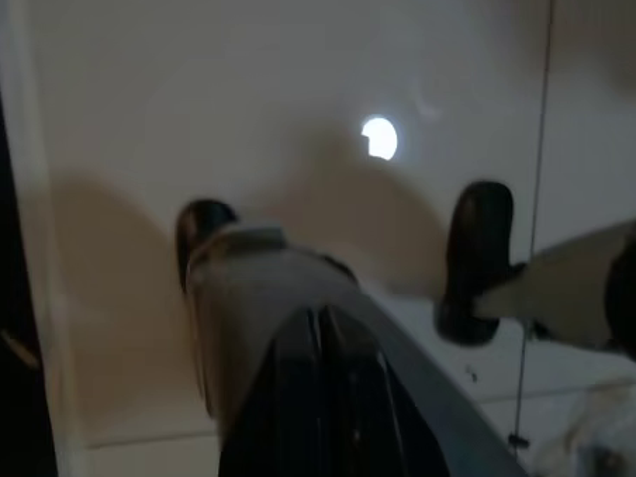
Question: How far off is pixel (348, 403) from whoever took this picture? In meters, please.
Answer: 0.077 meters

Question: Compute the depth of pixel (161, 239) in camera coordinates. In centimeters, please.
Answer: 57.9 centimeters

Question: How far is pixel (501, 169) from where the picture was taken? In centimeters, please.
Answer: 66.7 centimeters

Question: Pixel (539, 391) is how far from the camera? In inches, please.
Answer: 28.9 inches

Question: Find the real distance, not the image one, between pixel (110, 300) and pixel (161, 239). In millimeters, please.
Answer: 82 millimeters

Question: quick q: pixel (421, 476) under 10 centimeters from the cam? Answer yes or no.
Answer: yes

